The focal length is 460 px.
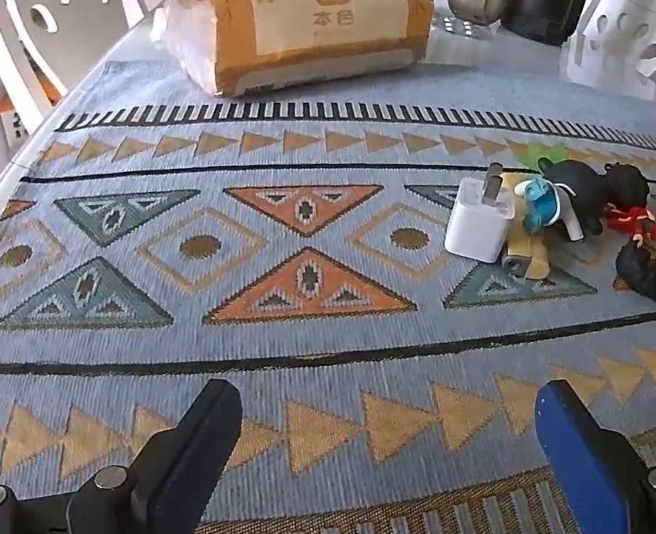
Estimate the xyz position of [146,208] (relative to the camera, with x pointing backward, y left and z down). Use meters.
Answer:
(-0.218, 0.093, -0.029)

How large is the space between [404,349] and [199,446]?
0.100 m

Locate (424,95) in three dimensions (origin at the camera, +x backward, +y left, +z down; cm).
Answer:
(-34.6, -7.6, -14.0)

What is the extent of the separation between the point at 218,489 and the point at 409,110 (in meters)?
0.284

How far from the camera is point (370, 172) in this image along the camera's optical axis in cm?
25.5

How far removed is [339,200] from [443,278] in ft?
0.230

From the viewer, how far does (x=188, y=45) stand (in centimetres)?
30.2

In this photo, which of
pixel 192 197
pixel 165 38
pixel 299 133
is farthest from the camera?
pixel 165 38

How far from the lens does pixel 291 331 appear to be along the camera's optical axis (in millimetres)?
173

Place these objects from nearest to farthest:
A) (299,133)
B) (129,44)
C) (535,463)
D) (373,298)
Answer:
(535,463)
(373,298)
(299,133)
(129,44)

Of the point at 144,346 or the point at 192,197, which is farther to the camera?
the point at 192,197

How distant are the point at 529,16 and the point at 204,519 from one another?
70.9 cm

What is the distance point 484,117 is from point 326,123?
12.9 centimetres

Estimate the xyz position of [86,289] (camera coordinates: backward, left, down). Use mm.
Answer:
(-178, 105, 10)

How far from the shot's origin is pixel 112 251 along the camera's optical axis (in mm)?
196

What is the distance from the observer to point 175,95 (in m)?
0.314

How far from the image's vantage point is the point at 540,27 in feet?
1.824

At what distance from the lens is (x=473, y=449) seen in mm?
141

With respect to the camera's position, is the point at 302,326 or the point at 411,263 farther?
the point at 411,263

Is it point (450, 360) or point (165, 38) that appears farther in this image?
point (165, 38)

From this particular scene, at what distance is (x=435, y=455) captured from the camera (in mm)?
140

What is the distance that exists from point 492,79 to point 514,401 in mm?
348

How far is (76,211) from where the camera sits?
0.214m
